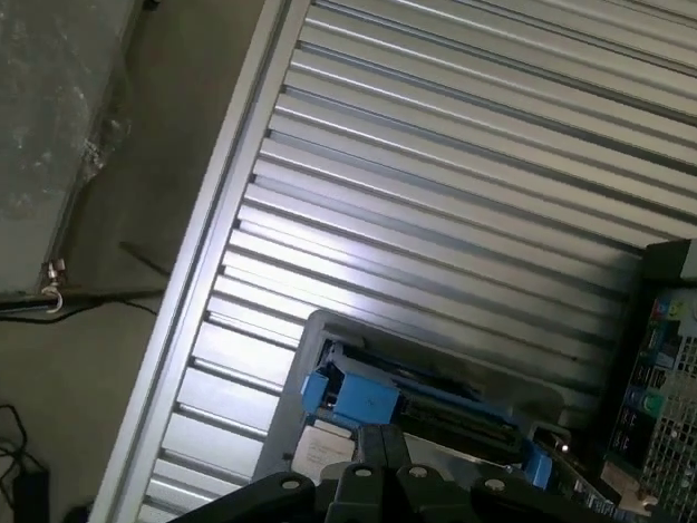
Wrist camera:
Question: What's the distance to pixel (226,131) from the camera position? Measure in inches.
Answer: Around 14.4 in.

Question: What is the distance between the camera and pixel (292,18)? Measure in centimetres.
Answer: The depth is 37.4 cm.

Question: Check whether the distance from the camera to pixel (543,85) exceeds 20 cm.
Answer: yes

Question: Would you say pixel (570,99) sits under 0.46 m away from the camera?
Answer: yes

